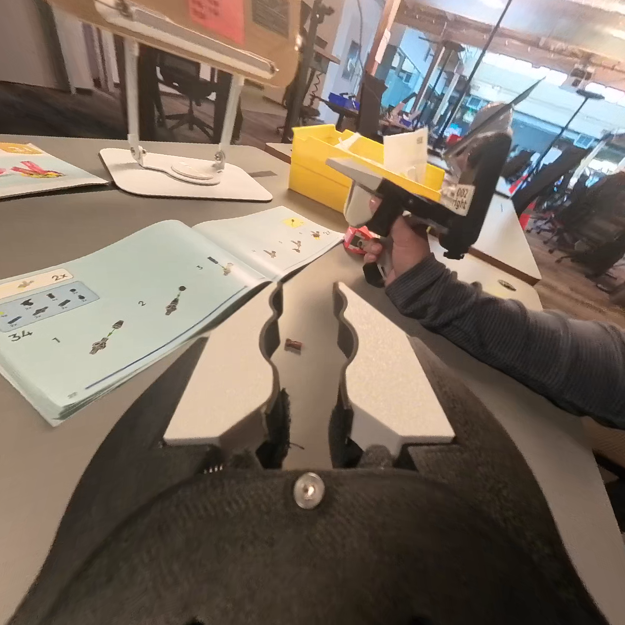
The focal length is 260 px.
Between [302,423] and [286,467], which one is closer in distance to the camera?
[286,467]

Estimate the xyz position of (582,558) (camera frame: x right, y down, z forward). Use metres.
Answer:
(0.172, 0.156, 0.168)

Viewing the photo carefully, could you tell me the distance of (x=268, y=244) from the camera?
13.11 inches

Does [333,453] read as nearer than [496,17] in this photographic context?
Yes

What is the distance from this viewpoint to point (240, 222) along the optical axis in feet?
1.166

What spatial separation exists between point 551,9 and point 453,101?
4.742 feet

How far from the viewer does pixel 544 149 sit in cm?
445.3

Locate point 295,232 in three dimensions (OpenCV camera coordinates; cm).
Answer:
(-2.6, -11.9, 38.8)

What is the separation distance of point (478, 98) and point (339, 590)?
6.870 m

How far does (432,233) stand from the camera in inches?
22.93

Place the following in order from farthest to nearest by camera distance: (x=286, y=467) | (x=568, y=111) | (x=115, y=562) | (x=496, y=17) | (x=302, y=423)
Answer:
(x=568, y=111), (x=496, y=17), (x=302, y=423), (x=286, y=467), (x=115, y=562)

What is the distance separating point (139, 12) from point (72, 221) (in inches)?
8.35

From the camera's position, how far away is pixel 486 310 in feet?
0.915

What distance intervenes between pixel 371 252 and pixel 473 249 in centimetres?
38.7

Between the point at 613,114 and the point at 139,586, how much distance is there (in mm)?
7372

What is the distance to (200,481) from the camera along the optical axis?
0.051m

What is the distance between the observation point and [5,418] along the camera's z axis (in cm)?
13.2

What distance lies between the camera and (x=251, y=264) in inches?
11.28

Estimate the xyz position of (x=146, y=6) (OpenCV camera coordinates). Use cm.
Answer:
(-16.9, -31.2, 26.7)

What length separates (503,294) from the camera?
17.96 inches

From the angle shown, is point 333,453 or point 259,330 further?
point 333,453

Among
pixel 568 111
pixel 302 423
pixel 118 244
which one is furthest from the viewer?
pixel 568 111

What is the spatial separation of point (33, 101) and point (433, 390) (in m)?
3.883
